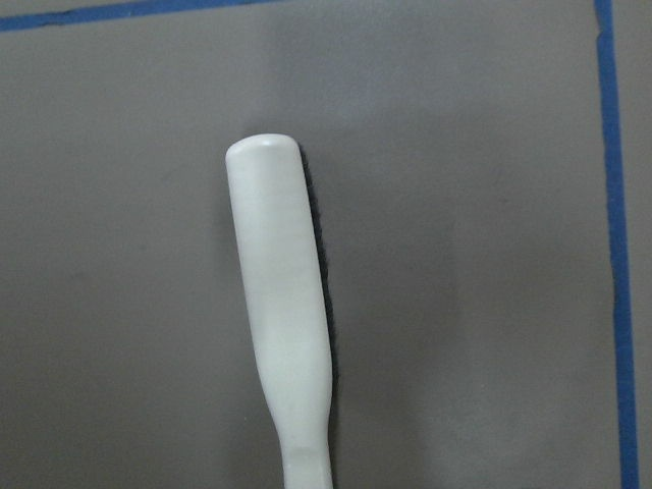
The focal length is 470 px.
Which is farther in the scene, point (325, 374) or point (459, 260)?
point (459, 260)

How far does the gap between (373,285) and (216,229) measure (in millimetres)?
102

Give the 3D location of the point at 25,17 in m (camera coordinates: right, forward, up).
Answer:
(-0.192, 0.298, 0.143)

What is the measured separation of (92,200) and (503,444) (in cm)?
29.3

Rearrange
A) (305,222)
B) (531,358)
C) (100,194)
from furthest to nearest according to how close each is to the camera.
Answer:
(100,194) > (531,358) > (305,222)

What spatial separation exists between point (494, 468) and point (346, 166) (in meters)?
0.20

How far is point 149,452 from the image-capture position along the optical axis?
11.74 inches

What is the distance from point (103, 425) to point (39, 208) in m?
0.14

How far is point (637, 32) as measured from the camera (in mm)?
266

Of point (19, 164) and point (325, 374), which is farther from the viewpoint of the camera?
point (19, 164)

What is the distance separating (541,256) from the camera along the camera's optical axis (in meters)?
0.27

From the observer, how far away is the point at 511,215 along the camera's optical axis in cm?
27.4

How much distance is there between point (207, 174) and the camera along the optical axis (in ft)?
0.95

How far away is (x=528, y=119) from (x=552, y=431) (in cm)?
18.2

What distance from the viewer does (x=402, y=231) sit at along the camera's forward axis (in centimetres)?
28.0

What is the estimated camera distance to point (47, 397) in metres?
0.30

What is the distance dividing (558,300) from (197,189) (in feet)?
0.74

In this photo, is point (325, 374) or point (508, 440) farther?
point (508, 440)

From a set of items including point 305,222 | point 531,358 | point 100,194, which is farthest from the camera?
point 100,194

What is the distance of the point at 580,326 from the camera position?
272 mm

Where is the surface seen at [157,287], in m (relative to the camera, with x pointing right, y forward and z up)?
(-0.107, 0.296, -0.028)

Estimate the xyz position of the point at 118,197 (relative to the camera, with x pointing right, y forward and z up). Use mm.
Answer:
(-131, 296, 29)

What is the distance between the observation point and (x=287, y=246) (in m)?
0.25
